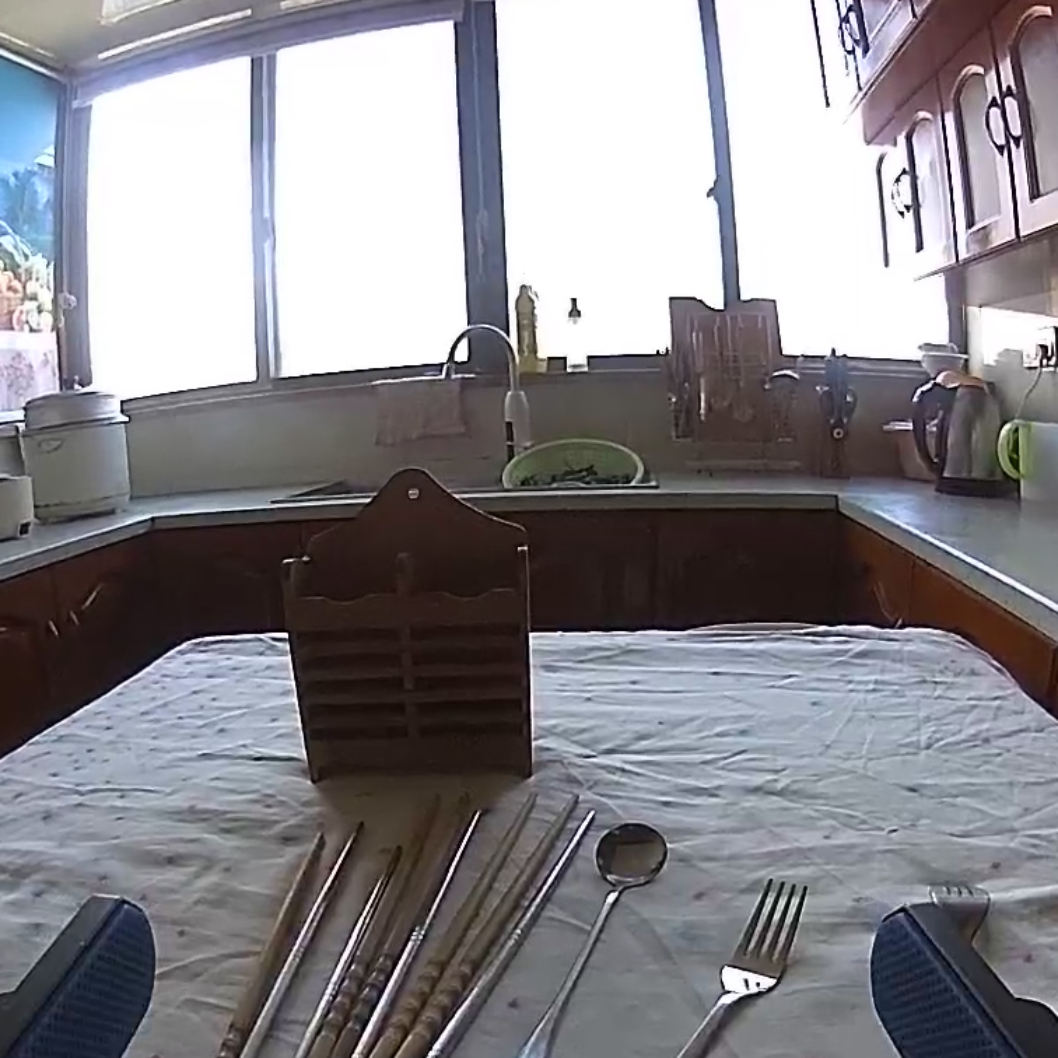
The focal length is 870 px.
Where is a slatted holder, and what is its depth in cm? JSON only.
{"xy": [407, 606], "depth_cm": 50.0}
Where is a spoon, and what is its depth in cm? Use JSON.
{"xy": [633, 852], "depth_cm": 41.3}
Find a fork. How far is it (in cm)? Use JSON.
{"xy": [757, 960], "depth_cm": 32.9}
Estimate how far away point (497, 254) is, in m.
2.186
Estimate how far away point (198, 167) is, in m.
2.225
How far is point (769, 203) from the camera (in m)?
2.039
